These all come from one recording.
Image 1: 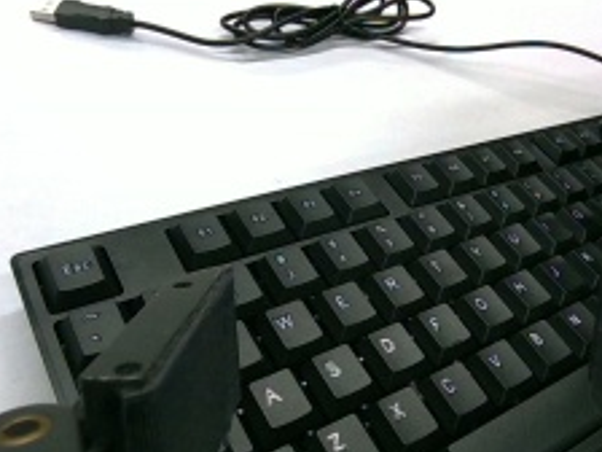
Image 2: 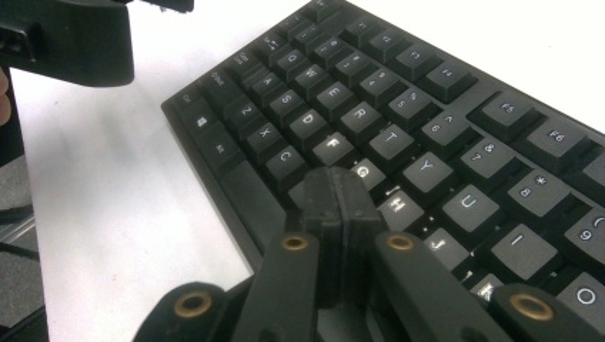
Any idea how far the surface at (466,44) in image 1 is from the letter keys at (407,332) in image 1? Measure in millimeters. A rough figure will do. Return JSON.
{"answer_mm": 258}
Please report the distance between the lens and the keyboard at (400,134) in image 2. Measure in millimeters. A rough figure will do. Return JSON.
{"answer_mm": 125}
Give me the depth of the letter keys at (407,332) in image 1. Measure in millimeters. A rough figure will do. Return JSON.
{"answer_mm": 171}
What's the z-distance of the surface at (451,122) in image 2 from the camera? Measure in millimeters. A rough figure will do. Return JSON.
{"answer_mm": 122}
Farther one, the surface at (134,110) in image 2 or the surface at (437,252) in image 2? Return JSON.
{"answer": "surface at (134,110) in image 2"}
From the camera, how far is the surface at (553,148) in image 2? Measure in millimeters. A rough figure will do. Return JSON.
{"answer_mm": 106}
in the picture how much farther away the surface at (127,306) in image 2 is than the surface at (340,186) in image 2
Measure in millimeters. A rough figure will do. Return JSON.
{"answer_mm": 51}
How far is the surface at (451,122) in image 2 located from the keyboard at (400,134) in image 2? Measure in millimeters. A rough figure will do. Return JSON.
{"answer_mm": 20}
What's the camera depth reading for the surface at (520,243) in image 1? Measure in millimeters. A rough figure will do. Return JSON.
{"answer_mm": 207}
